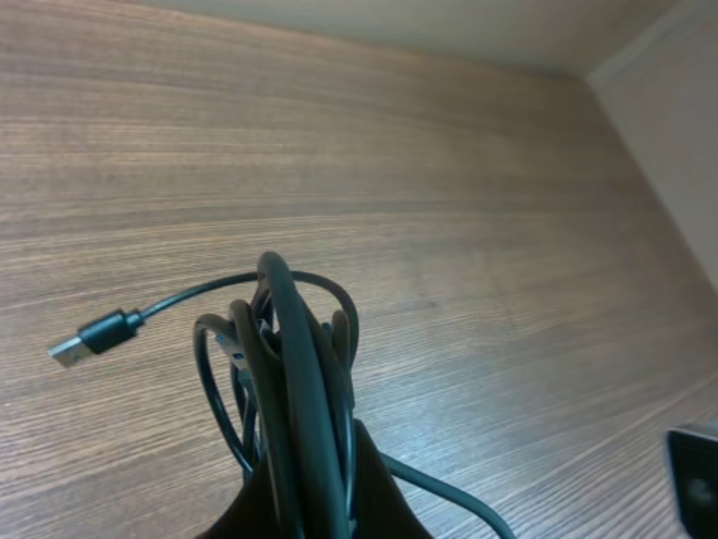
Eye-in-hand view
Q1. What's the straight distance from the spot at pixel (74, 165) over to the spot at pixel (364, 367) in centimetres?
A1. Around 26.2 cm

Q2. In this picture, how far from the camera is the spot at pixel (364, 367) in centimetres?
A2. Around 38.5 cm

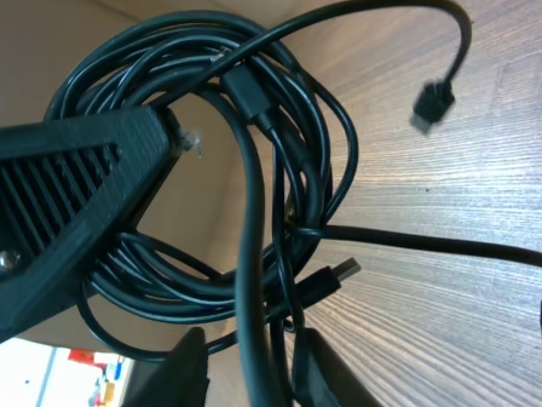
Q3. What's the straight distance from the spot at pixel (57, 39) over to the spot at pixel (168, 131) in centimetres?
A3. Around 79.4 cm

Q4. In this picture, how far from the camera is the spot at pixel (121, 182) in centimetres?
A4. Around 11.3 cm

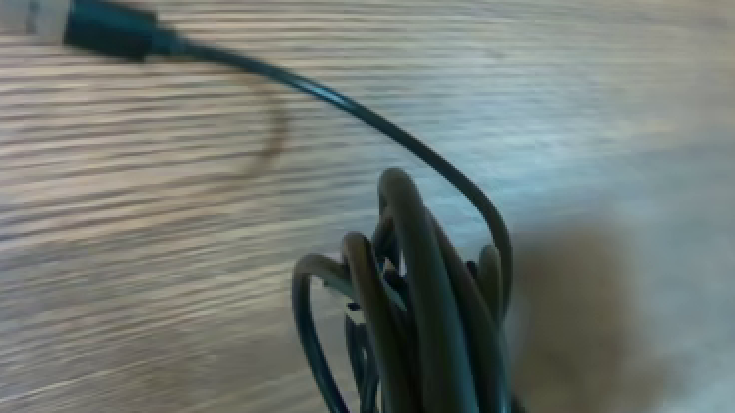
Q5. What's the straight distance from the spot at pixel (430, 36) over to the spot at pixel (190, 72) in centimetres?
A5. Around 7.3 cm

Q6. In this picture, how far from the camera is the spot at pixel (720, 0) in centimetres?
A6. Around 27.1 cm

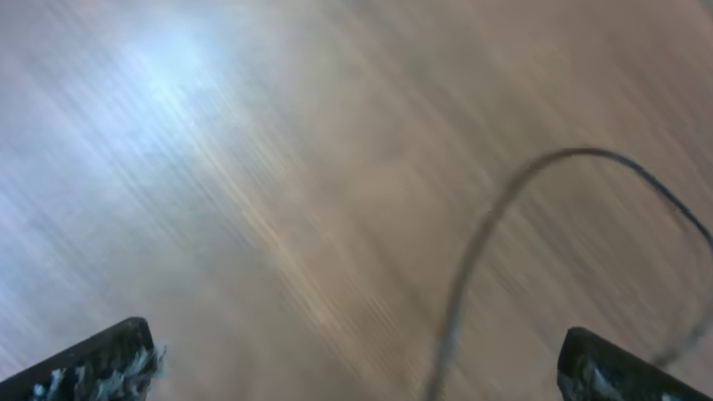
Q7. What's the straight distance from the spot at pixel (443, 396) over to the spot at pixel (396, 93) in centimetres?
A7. Around 17.6 cm

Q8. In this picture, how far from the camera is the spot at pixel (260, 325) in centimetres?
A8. Around 21.7 cm

